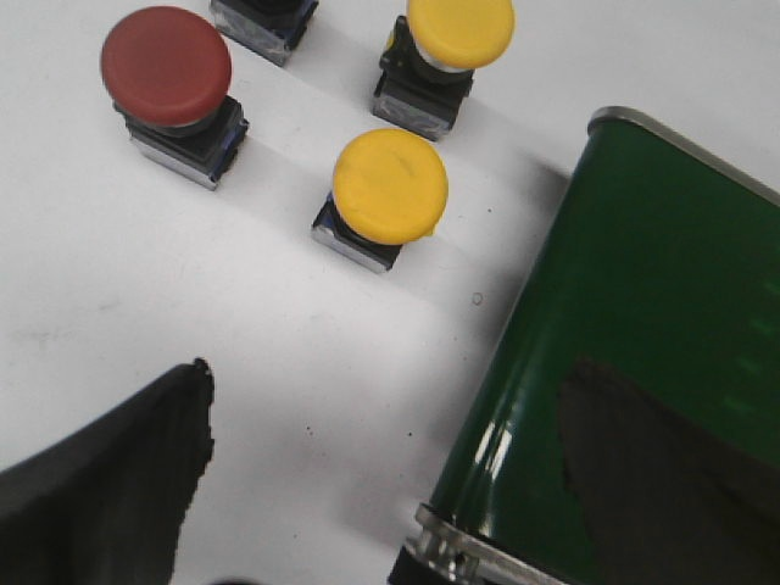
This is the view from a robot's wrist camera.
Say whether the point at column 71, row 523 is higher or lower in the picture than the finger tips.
lower

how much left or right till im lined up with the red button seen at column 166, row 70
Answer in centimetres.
left by 6.7 cm

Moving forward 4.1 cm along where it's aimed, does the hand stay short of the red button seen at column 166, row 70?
yes

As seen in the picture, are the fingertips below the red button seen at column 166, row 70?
yes

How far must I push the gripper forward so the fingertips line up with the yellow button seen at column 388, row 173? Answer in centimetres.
9.6 cm

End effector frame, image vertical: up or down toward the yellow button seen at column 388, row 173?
up

